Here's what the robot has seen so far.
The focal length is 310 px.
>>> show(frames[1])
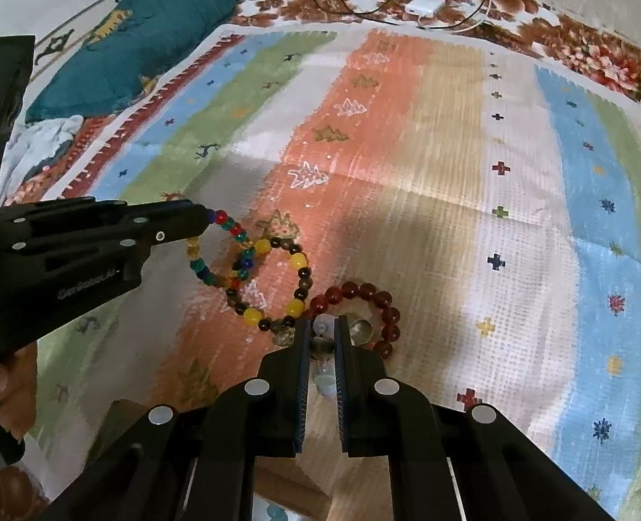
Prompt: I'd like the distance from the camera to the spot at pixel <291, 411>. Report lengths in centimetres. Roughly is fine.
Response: I'd estimate 7 cm.

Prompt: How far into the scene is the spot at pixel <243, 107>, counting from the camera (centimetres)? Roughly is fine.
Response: 39 cm from the camera.

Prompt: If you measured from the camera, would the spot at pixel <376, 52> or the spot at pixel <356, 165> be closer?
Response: Going with the spot at pixel <356, 165>.

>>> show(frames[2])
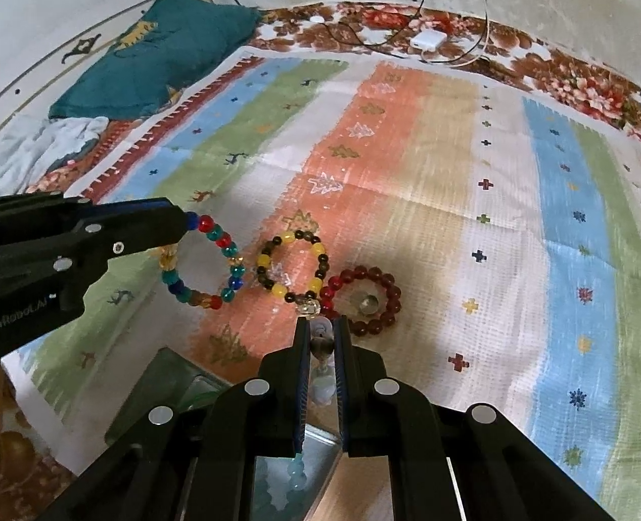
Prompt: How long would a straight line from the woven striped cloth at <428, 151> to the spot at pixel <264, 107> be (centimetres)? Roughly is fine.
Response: I'd say 30 cm.

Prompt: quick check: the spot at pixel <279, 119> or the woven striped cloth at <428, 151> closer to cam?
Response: The woven striped cloth at <428, 151> is closest.

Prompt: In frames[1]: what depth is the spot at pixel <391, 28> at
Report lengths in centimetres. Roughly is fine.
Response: The depth is 48 cm.

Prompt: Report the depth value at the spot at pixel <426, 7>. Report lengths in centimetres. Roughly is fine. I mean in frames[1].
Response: The spot at pixel <426, 7> sits about 52 cm away.

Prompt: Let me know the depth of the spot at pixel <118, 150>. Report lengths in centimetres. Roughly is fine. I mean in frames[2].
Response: Roughly 49 cm.

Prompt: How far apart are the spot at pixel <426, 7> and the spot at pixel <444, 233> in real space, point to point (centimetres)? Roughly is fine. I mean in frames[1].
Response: Straight line: 65 cm.

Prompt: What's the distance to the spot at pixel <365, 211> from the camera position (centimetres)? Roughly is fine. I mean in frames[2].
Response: Looks like 34 cm.

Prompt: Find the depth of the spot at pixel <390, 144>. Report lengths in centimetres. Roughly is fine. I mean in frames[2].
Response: Estimated at 41 cm.

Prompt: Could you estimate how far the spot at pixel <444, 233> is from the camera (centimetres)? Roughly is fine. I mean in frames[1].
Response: 25 cm.

